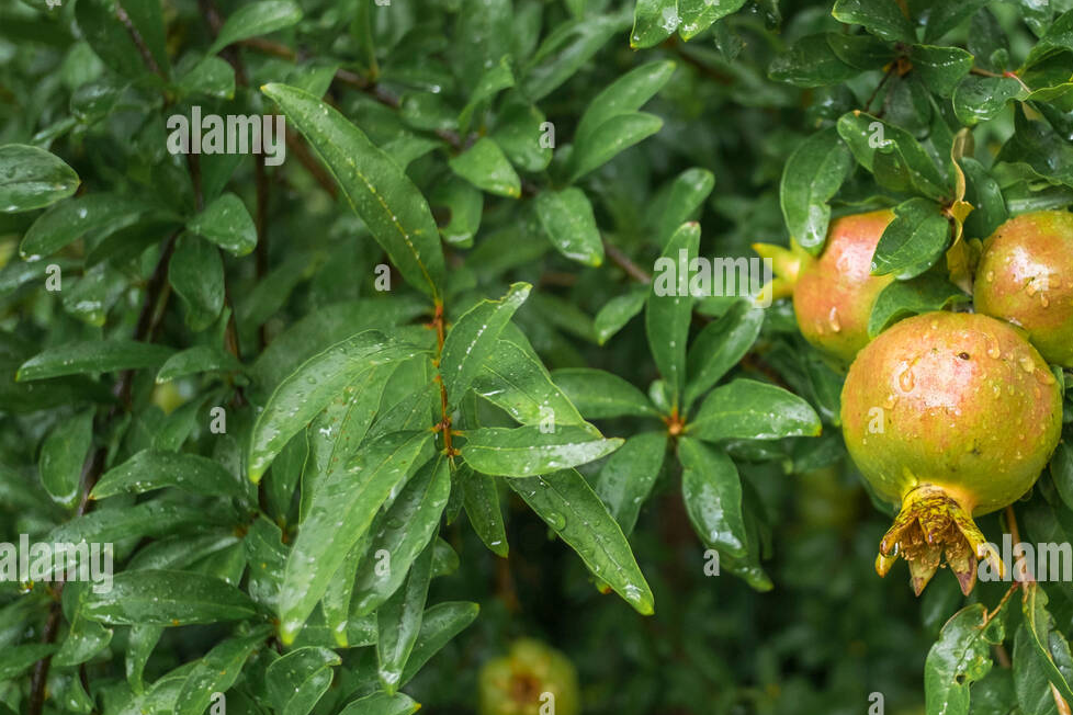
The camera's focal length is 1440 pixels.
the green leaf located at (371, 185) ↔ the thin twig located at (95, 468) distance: 13.5 centimetres
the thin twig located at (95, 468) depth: 39.1 centimetres
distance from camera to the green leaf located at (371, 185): 32.1 centimetres
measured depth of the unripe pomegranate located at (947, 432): 29.6 centimetres
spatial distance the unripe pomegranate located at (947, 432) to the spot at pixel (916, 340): 2.1 centimetres
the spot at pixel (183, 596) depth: 33.7 centimetres
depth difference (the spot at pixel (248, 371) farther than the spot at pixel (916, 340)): 7.7 centimetres
